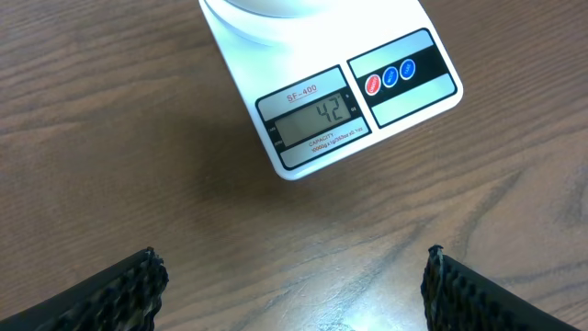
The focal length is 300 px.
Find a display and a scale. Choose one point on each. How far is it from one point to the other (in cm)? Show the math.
Display: at (323, 114), depth ≈ 21.2 cm
Scale: at (342, 69), depth ≈ 21.6 cm
Difference in the image plane ≈ 3.6 cm
Depth difference = 21.6 - 21.2 = 0.4 cm
Total distance = √(difference in the image plane² + depth difference²) = √(3.6² + 0.4²) = 3.6 cm
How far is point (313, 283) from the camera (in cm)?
20.7
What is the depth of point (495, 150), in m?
0.23
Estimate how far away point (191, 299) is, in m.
0.20
